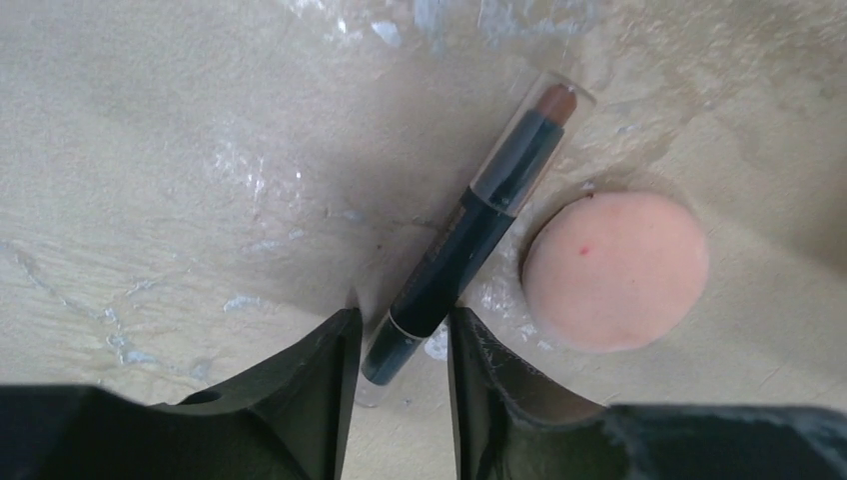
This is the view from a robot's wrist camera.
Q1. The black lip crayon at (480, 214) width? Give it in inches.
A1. The black lip crayon at (480, 214) is roughly 0.6 inches across.

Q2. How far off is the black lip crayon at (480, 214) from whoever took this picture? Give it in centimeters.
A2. The depth of the black lip crayon at (480, 214) is 12.5 centimeters.

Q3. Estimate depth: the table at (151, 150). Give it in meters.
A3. The camera is separated from the table at (151, 150) by 0.121 meters.

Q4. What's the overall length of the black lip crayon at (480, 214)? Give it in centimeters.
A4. End to end, the black lip crayon at (480, 214) spans about 11.8 centimeters.

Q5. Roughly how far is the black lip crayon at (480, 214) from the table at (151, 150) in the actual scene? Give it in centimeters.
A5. Going straight from the black lip crayon at (480, 214) to the table at (151, 150) covers 9.6 centimeters.

